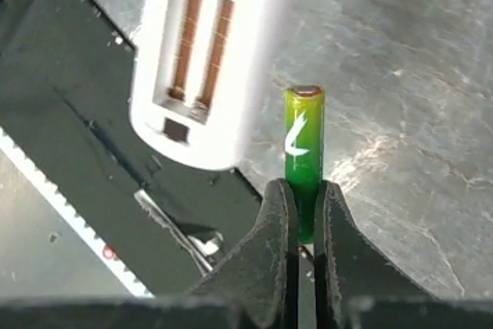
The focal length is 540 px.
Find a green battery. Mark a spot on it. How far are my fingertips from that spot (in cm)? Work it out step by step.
Where the fingertips would meet: pixel (306, 189), depth: about 14.9 cm
Green battery: pixel (303, 143), depth: about 13.8 cm
Ahead = object depth - fingertip depth = 13.8 - 14.9 = -1.1 cm
Right of the fingertips: about 0.0 cm
Down from the fingertips: about -1.3 cm
Distance = sqrt(ahead^2 + right^2 + down^2) = sqrt((-1.1)^2 + 0.0^2 + (-1.3)^2) = 1.7 cm
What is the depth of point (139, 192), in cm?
38.1
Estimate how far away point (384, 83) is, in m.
0.34
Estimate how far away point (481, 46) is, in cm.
32.6
